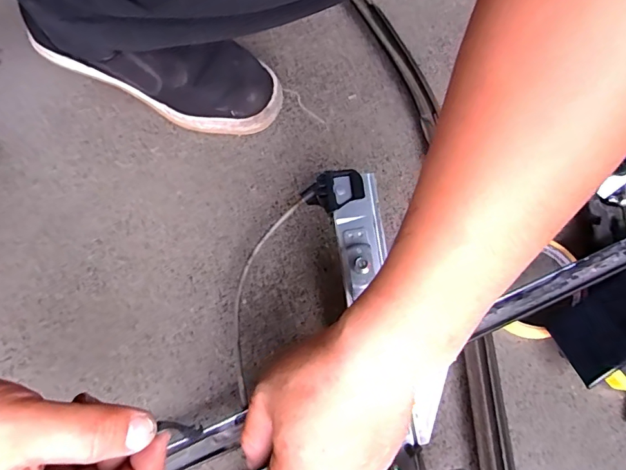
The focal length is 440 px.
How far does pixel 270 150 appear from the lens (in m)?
0.478

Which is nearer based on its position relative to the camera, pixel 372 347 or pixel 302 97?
pixel 372 347

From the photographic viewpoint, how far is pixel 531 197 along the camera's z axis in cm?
18.0

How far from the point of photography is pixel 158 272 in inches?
16.87

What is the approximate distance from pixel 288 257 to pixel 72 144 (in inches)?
10.88

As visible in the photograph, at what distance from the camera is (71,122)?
0.511 metres

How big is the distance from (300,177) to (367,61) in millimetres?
174

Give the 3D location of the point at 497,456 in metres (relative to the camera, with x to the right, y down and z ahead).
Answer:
(0.140, 0.168, 0.331)

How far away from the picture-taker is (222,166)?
47.3cm

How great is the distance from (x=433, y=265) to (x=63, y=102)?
19.80 inches

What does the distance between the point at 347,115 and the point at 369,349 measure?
33.2 centimetres

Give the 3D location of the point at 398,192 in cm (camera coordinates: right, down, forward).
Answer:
(8.7, -4.3, 44.4)

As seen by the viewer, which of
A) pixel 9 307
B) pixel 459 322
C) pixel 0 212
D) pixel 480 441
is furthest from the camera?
pixel 0 212

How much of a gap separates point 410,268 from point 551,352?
245 millimetres

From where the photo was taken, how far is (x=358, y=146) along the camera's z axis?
1.547 feet

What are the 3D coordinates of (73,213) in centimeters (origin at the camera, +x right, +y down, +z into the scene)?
(-24.4, -2.2, 46.3)

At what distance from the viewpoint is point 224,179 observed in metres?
0.467

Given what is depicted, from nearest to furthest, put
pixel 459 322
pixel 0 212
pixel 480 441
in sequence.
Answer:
pixel 459 322 → pixel 480 441 → pixel 0 212

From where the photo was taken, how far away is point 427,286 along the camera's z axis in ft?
0.657

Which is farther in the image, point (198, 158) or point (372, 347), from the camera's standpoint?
point (198, 158)

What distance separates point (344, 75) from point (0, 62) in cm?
42.1

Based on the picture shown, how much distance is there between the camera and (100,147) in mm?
495

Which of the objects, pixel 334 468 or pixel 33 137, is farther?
pixel 33 137
